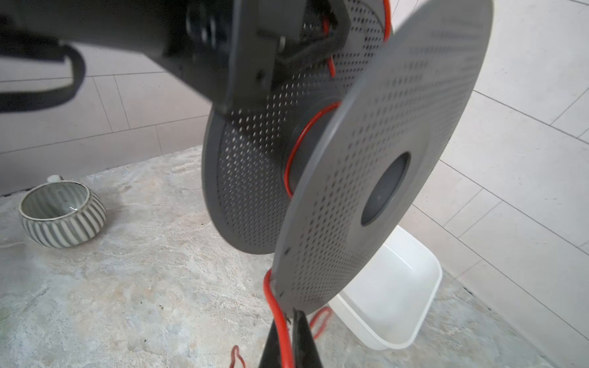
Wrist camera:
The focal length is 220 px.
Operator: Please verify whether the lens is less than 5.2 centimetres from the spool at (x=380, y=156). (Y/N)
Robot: N
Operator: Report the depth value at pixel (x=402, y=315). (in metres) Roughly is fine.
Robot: 0.42 metres
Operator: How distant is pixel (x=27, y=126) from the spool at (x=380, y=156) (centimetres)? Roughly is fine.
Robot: 66 centimetres
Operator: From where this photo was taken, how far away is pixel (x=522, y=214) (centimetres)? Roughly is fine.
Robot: 43 centimetres
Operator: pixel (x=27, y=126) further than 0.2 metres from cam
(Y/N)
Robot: Y
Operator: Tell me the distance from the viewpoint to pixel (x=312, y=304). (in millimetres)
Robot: 134 millimetres
